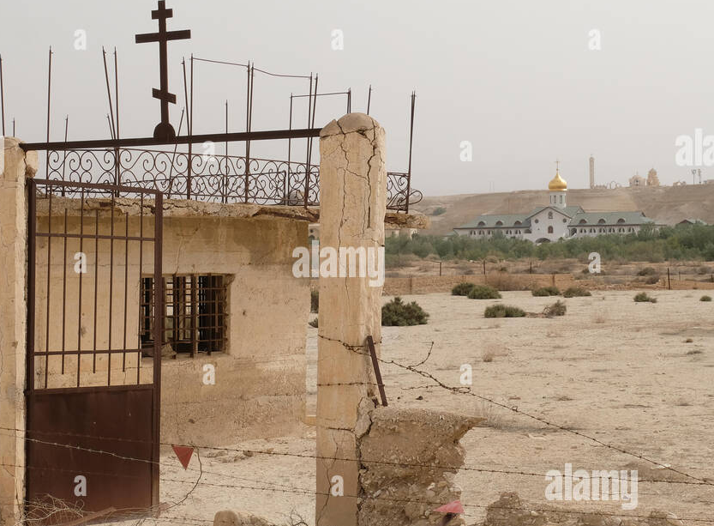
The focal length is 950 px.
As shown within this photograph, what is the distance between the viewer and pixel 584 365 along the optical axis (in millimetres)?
20320

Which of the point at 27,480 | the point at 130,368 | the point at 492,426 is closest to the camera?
the point at 27,480

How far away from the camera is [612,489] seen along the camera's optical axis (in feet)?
32.1

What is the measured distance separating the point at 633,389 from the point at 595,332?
386 inches

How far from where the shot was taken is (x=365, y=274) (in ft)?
25.4

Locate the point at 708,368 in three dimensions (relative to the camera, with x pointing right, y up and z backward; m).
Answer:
(7.05, -2.12, -19.15)

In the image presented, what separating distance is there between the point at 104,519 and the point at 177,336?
3814mm

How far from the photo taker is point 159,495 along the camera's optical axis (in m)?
9.67

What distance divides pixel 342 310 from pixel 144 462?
10.2 feet

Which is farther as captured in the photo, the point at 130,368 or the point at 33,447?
the point at 130,368

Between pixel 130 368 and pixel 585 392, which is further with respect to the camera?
pixel 585 392

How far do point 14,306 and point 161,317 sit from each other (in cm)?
166

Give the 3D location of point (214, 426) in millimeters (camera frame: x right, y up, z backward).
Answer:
(-1919, -2207, -12694)

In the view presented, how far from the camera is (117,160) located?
995cm

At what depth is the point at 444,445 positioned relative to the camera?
24.0 ft

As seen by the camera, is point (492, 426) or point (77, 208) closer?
point (77, 208)

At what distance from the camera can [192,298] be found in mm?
12670

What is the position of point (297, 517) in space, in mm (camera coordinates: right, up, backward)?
(-603, -2557, -9436)

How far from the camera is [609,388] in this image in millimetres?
17152

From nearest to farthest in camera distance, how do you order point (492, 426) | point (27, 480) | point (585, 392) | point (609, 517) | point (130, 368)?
1. point (609, 517)
2. point (27, 480)
3. point (130, 368)
4. point (492, 426)
5. point (585, 392)

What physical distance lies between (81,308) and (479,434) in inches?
227

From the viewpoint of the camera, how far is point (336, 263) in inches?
307

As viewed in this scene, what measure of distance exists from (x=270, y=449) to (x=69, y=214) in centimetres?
419
